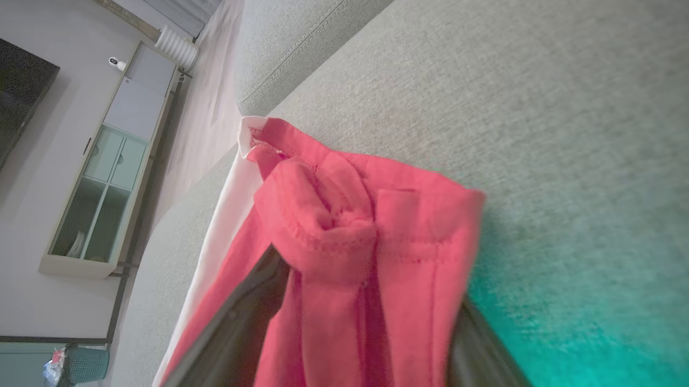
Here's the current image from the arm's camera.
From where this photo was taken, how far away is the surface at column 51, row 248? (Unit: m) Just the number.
1.479
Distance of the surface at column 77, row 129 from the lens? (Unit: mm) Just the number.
2003
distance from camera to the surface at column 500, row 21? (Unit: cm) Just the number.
9.2
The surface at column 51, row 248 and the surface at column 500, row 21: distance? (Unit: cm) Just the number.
227.4
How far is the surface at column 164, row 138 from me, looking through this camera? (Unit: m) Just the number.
2.506
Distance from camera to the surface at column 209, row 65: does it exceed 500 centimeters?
No.
